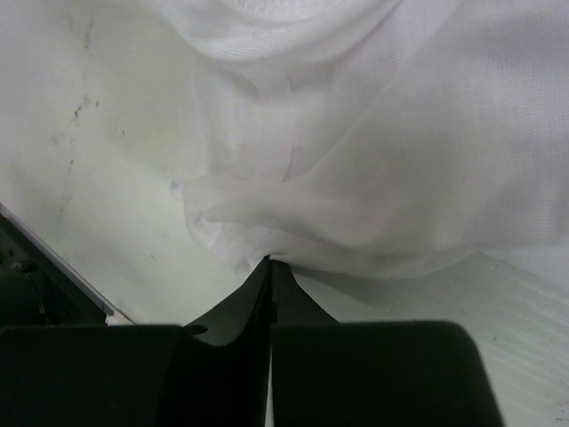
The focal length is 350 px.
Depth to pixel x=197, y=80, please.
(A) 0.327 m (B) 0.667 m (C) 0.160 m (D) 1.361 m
C
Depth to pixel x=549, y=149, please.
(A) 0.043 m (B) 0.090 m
B
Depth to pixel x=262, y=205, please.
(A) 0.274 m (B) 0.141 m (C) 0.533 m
B
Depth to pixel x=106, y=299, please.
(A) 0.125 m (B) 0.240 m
B
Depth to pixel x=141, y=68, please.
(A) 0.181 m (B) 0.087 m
A
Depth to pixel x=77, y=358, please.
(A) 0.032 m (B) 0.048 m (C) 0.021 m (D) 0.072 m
A
